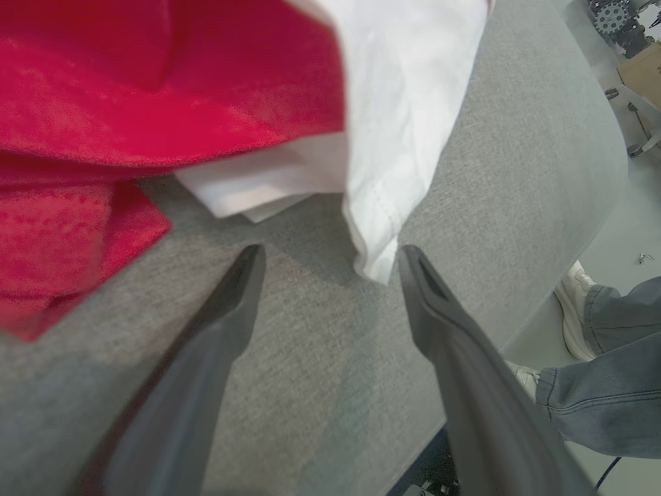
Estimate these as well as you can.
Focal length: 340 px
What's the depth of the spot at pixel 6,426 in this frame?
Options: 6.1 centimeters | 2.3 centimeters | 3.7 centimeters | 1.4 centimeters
6.1 centimeters
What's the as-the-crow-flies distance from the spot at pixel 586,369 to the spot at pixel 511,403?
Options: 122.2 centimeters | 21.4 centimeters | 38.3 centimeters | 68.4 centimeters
68.4 centimeters
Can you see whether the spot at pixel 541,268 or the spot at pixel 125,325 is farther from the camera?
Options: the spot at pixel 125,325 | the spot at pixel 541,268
the spot at pixel 541,268
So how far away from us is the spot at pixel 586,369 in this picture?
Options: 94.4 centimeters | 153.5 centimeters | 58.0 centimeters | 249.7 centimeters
58.0 centimeters
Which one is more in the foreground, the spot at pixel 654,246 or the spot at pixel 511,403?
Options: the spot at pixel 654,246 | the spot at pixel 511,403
the spot at pixel 511,403
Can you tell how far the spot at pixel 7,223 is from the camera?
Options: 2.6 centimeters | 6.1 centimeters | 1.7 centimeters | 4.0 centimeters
6.1 centimeters
